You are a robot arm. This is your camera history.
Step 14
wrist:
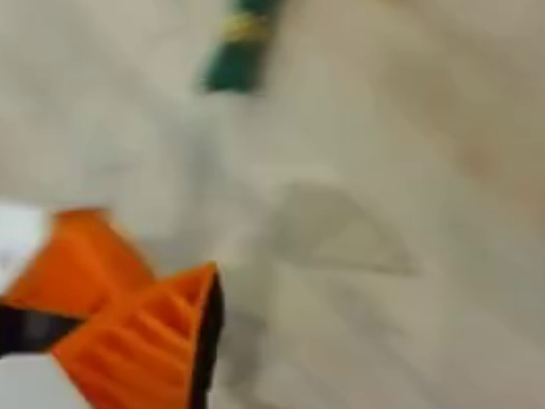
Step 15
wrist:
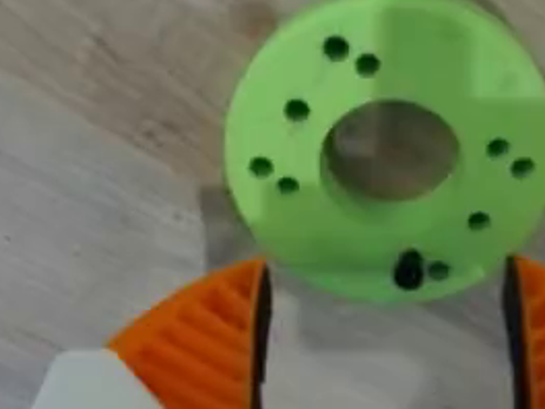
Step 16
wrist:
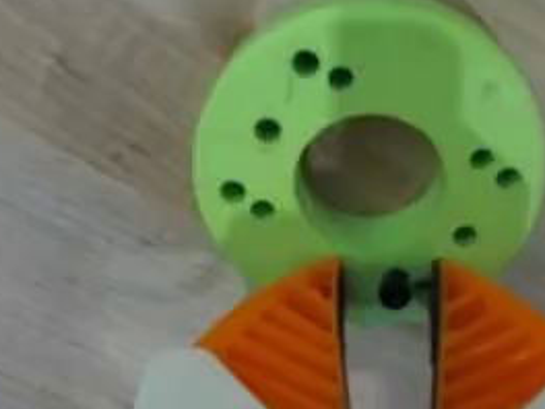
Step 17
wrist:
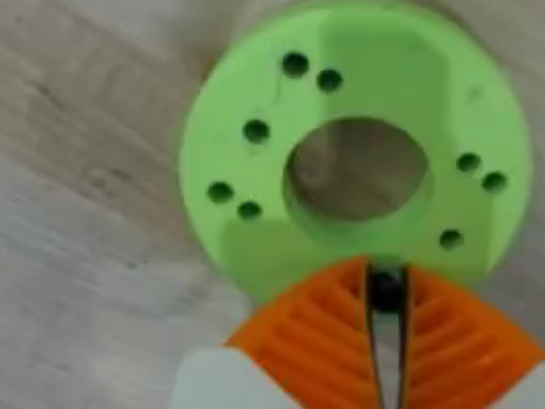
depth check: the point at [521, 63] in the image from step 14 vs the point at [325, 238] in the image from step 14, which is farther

The point at [325, 238] in the image from step 14

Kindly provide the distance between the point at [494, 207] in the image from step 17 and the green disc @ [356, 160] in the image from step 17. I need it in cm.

3.9 cm

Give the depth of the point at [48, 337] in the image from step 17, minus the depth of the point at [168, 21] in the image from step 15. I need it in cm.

3.2 cm

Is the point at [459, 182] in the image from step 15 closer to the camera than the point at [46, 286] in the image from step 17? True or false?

True

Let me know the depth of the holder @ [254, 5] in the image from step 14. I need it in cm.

45.0 cm

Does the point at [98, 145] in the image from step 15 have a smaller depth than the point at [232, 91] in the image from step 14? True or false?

True

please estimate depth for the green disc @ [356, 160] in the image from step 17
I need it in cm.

20.0 cm

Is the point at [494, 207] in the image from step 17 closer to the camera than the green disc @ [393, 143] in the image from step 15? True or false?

True

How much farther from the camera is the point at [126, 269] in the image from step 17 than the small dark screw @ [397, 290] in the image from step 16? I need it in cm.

3.4 cm

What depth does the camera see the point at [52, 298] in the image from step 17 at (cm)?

23.4 cm

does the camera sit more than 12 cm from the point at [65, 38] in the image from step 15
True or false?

True

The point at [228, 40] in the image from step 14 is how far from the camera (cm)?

46.0 cm

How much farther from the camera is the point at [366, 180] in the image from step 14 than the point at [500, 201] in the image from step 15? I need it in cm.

22.6 cm

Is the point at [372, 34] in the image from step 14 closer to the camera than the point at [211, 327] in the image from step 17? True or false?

False

